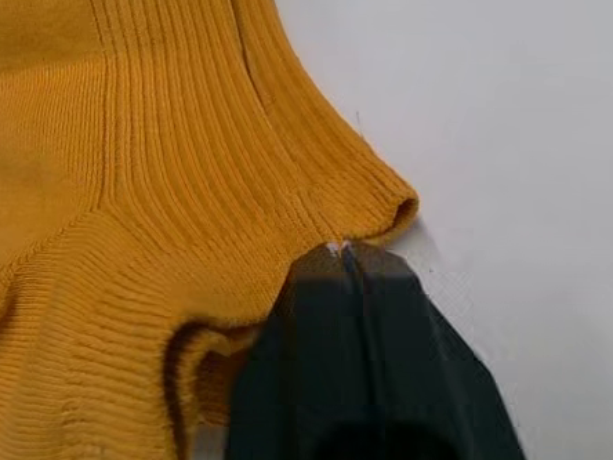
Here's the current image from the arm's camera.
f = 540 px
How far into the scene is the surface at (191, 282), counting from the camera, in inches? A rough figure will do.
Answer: ~4 inches
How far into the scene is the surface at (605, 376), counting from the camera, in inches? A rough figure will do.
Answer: ~4 inches
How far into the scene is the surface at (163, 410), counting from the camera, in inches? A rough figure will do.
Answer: ~3 inches
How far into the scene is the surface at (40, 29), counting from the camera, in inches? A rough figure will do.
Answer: ~5 inches
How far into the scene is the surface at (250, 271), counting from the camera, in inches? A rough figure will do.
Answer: ~4 inches
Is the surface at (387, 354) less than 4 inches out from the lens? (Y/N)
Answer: Y
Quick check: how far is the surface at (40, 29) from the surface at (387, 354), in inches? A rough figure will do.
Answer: ~5 inches
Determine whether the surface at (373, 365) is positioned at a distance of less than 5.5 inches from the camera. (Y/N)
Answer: Y
